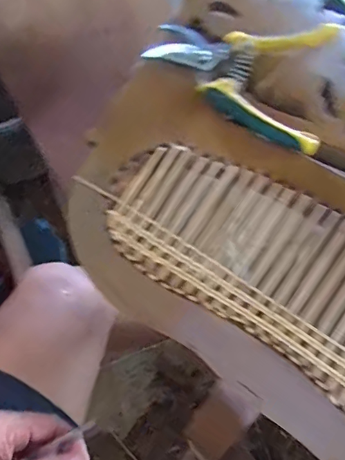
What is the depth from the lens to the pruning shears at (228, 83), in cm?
47.0
